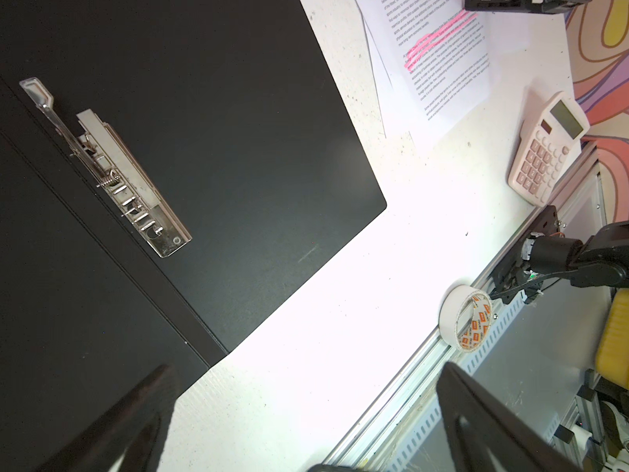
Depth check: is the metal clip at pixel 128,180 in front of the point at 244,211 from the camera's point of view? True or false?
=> True
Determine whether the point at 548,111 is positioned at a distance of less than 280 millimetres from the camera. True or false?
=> False
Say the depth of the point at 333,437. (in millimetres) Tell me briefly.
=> Roughly 329 millimetres.
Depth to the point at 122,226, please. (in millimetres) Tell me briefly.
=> I'd estimate 199 millimetres.
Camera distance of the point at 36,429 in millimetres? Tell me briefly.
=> Looks like 188 millimetres.
